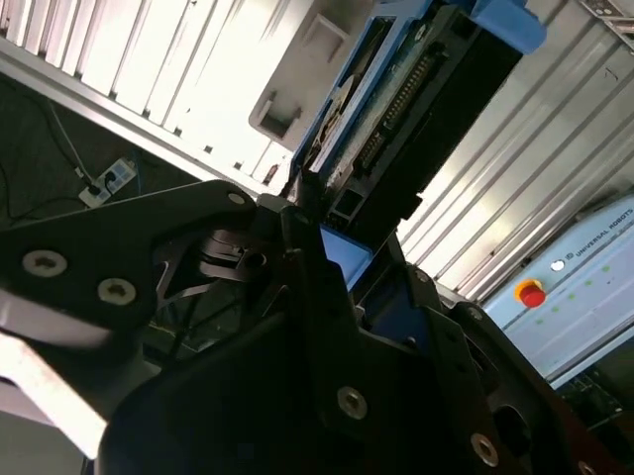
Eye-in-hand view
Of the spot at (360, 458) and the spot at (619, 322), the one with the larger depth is the spot at (619, 322).
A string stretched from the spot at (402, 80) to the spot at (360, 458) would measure 0.098 meters.
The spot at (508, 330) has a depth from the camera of 0.566 meters.
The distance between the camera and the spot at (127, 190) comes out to 1.387 meters.
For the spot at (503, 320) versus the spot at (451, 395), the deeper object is the spot at (503, 320).
